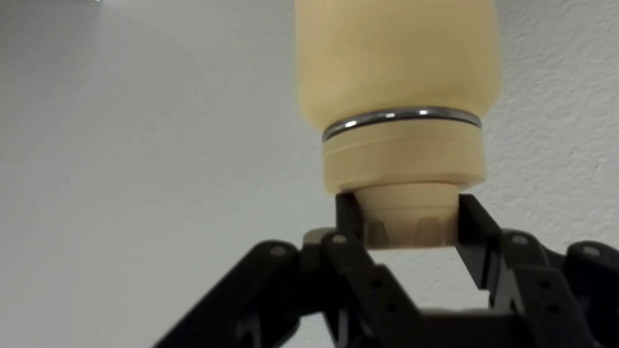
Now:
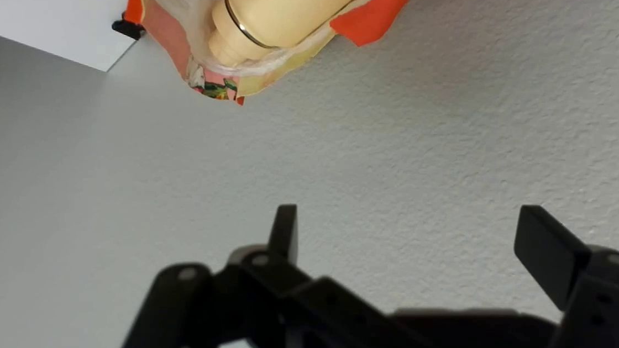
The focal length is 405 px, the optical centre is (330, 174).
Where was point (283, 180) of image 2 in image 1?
[280, 60]
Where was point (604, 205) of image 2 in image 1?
[530, 18]
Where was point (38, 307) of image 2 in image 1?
[70, 224]
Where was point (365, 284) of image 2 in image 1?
hidden
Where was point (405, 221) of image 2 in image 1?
hidden
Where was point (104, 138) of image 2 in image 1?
[107, 63]
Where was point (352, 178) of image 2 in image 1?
hidden
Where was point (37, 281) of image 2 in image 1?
[64, 203]
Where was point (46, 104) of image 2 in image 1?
[41, 46]
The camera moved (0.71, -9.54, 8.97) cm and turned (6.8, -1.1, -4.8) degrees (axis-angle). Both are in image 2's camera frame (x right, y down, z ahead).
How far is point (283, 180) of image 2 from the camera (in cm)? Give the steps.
Same point in image 1: (280, 60)
Lens distortion: small
With the camera's turn undone = (280, 60) rotated by (-6.8, 1.1, 4.8) degrees = (297, 107)
Disparity in y = 107 - 180 = -73 px
Pixels from centre = 107 - 174 = -67 px
Depth = (focal length * move down - pixels from centre * move ahead) / disparity = (405 * (-9.54) - (-67) * 8.97) / (-73) = (-3863.7 - (-600.99)) / (-73) = -3262.71 / (-73) = 44.7 cm
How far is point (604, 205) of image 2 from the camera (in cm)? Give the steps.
Same point in image 1: (530, 18)
Lens distortion: small
With the camera's turn undone = (530, 18) rotated by (-6.8, 1.1, 4.8) degrees = (543, 87)
Disparity in y = 87 - 205 = -118 px
Pixels from centre = 87 - 174 = -87 px
Depth = (focal length * move down - pixels from centre * move ahead) / disparity = (405 * (-9.54) - (-87) * 8.97) / (-118) = (-3863.7 - (-780.39)) / (-118) = -3083.31 / (-118) = 26.1 cm
